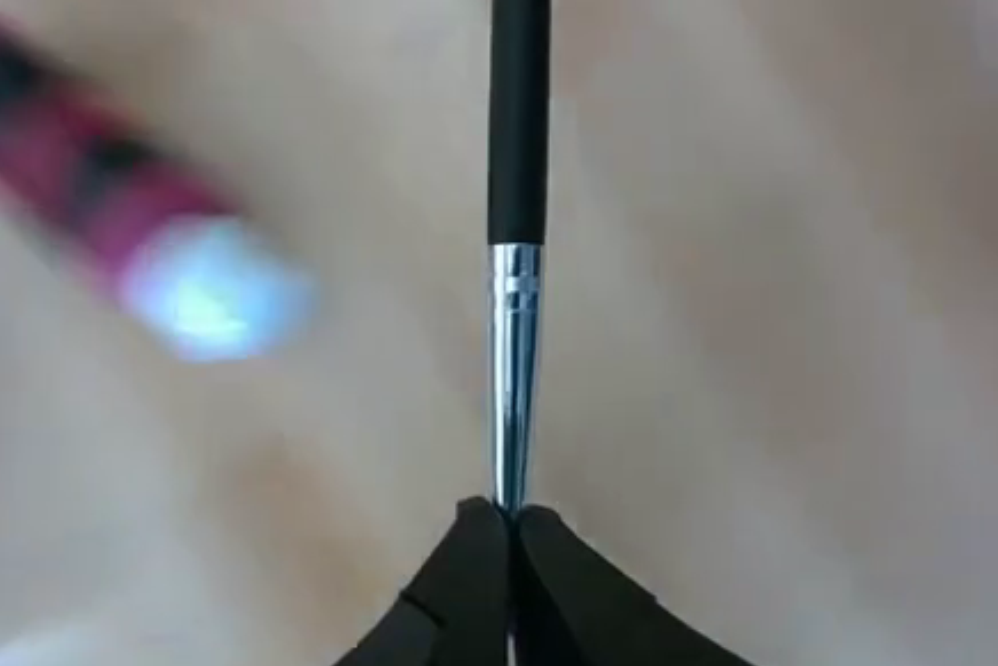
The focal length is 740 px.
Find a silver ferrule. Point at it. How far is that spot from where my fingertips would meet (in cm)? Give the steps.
Where the fingertips would meet: pixel (505, 537), depth ≈ 11.0 cm
Silver ferrule: pixel (513, 255), depth ≈ 10.0 cm
Ahead = object depth − fingertip depth = 10.0 − 11.0 = -1.0 cm
Right of the fingertips ≈ 0.0 cm
Down from the fingertips ≈ -3.9 cm
Total distance = √(ahead² + right² + down²) = √((-1.0)² + 0.0² + (-3.9)²) = 4.0 cm
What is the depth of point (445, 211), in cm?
17.1
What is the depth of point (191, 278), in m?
0.157
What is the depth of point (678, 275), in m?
0.163
